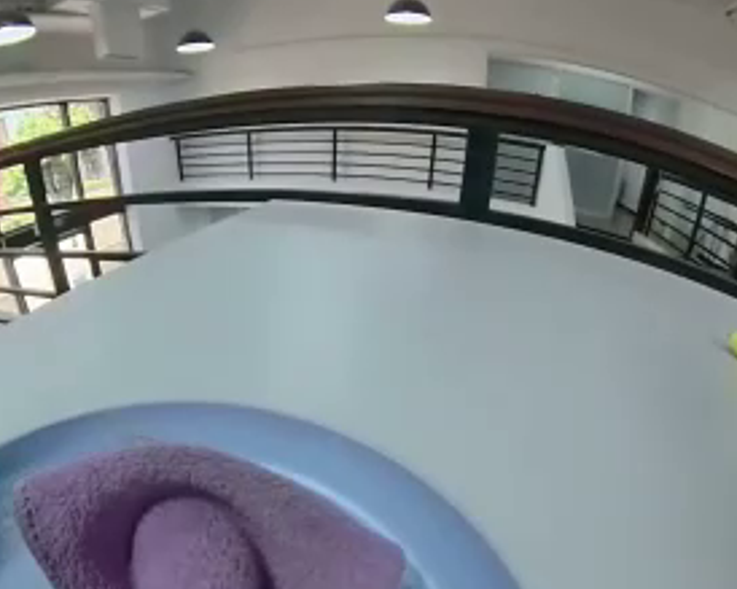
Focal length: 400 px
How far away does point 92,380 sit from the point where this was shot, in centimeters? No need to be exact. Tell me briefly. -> In this image, the depth of point 92,380 is roughly 23 centimeters.
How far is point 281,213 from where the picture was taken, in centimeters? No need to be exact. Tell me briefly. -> Along the camera's viewing axis, point 281,213 is 74 centimeters out.
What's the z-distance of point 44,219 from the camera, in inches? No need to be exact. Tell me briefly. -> The depth of point 44,219 is 48 inches.
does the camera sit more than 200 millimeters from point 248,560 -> no
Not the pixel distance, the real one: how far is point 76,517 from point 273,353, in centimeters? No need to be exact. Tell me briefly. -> A string stretched from point 76,517 to point 273,353 would measure 22 centimeters.
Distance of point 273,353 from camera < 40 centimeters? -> yes
